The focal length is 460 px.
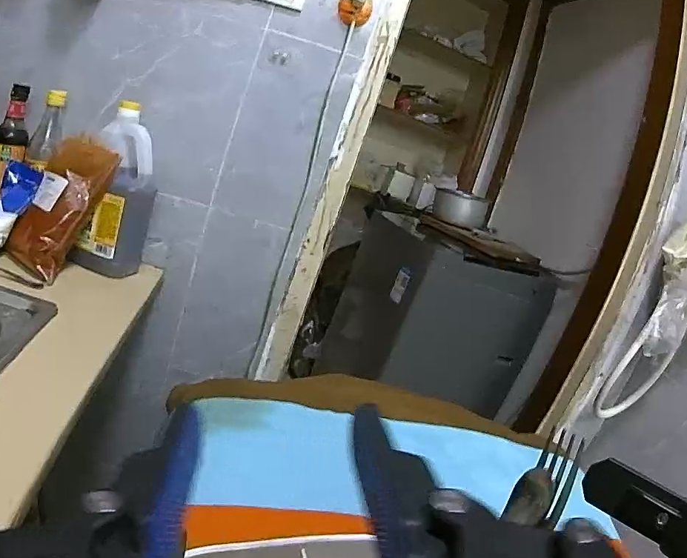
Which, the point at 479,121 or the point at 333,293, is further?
the point at 479,121

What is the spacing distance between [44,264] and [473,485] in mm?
591

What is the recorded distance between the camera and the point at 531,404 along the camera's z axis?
1.09 m

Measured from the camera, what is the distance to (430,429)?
50.4 centimetres

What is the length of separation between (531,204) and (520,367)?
2.087 ft

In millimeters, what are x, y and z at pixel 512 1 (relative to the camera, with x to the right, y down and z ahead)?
(854, -1315, 1784)

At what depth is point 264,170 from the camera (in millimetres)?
693

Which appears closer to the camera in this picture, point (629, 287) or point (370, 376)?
point (629, 287)

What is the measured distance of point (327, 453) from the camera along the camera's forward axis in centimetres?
40.5

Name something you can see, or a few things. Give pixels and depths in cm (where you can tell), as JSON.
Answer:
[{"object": "doorway", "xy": [506, 153], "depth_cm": 187.6}, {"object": "fork", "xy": [554, 472]}]

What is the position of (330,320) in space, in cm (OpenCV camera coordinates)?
(-5.1, 16.1, 176.9)

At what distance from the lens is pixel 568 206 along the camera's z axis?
141.3 centimetres

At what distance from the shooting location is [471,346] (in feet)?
4.28

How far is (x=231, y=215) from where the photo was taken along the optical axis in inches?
27.78

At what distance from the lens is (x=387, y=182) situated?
198.4 cm

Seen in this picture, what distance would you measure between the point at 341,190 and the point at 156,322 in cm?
38.6

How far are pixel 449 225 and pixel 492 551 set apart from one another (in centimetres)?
148.2
